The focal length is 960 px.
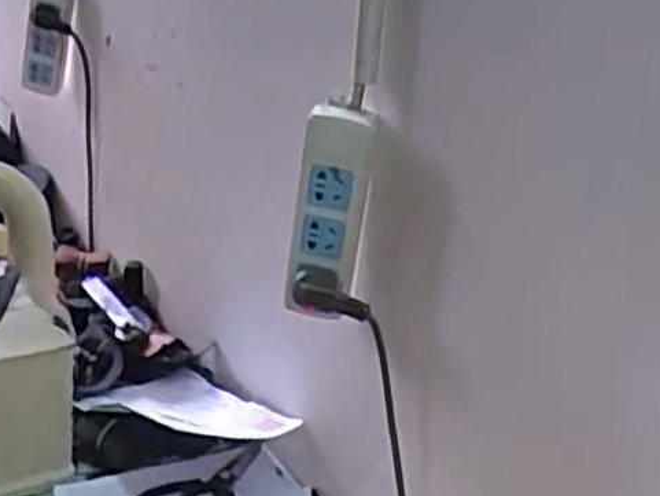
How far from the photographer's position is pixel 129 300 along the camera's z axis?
112.4cm

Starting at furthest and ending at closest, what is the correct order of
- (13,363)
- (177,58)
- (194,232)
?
(194,232)
(177,58)
(13,363)

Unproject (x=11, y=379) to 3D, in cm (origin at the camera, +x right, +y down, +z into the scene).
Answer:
(-27.7, 11.5, 82.3)

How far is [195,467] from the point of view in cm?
90.3

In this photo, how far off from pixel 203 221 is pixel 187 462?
0.420 m

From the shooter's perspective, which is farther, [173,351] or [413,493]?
[173,351]

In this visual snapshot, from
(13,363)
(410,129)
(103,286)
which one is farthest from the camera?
(103,286)

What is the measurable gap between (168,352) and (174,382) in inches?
2.48

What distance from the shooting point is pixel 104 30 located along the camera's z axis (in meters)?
1.131

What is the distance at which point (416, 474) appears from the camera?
77.1 centimetres

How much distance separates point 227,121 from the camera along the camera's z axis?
1.041 metres

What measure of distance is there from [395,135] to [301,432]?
0.312 metres

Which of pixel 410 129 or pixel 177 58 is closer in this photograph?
pixel 410 129

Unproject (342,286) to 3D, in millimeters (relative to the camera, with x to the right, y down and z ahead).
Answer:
(10, 30, 750)

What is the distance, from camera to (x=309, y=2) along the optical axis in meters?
0.721

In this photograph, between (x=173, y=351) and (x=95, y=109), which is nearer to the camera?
(x=173, y=351)

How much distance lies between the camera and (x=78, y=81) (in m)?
1.237

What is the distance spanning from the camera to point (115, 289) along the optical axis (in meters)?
1.156

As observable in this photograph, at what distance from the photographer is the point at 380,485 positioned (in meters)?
0.814

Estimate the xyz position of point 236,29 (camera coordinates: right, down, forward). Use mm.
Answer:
(-86, -199, 882)

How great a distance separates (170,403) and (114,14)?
44.4 cm

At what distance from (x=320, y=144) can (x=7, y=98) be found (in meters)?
0.890

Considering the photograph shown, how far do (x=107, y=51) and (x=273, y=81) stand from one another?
32.1 centimetres
